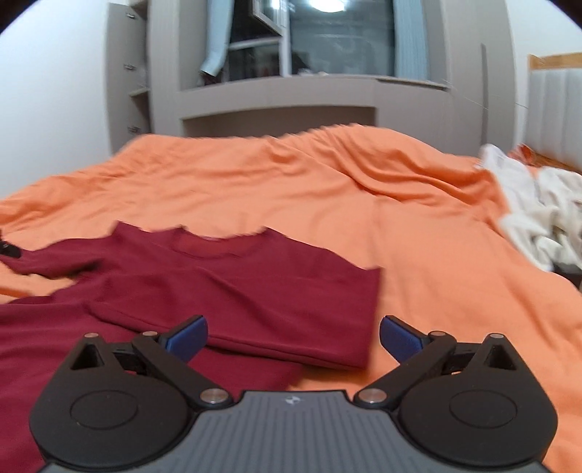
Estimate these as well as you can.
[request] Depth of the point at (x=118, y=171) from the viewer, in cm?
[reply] Around 93.6 centimetres.
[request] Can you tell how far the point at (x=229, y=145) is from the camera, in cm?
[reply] Around 96.0 centimetres.
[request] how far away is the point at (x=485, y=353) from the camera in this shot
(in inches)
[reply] Around 2.6 inches.
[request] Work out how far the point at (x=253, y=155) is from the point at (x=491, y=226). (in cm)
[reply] Around 70.0 centimetres.
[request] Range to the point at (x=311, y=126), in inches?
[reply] Around 66.1 inches.
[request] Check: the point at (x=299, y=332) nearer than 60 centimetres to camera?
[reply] Yes.
